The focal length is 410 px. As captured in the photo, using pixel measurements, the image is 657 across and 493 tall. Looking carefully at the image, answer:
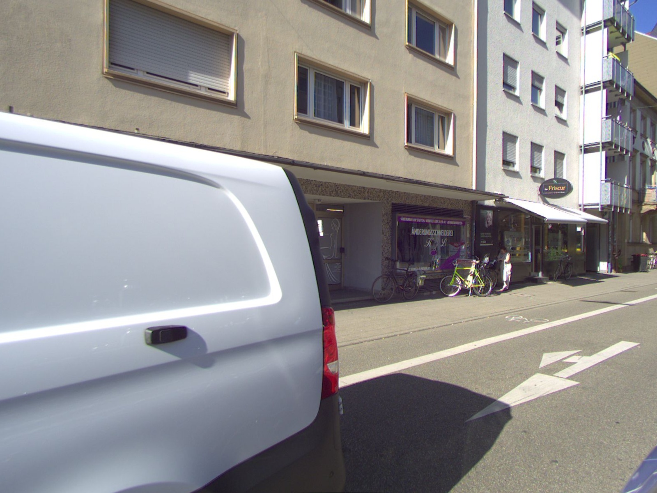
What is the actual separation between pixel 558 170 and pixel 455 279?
9.23 m

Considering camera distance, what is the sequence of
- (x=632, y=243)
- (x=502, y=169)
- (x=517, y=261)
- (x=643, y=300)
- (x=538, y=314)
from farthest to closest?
1. (x=632, y=243)
2. (x=502, y=169)
3. (x=517, y=261)
4. (x=643, y=300)
5. (x=538, y=314)

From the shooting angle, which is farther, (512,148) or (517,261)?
(512,148)

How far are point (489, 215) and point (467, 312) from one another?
5.84m

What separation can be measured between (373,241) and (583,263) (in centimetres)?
1376

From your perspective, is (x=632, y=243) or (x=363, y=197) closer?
(x=363, y=197)

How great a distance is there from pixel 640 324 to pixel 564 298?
13.0ft

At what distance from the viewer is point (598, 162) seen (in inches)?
729

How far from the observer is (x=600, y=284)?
15634mm

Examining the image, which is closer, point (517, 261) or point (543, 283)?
point (517, 261)

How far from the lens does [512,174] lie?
15.0 m

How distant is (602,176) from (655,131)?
14.2 meters

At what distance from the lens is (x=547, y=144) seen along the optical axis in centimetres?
1683

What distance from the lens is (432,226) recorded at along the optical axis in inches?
507

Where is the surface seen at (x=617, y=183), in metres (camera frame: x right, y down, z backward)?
(13.50, -2.81, -18.29)

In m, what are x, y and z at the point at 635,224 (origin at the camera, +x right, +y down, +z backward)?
(19.38, -1.35, -24.66)

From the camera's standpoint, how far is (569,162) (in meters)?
18.2

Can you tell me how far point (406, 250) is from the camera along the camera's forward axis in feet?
39.7

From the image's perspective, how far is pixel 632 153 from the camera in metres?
23.7

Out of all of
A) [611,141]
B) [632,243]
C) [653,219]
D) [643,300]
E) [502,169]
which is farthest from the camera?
[653,219]

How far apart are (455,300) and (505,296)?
2.18 meters

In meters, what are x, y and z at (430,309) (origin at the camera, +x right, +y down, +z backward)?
(2.42, 1.42, -9.37)

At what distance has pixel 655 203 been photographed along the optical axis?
24346mm
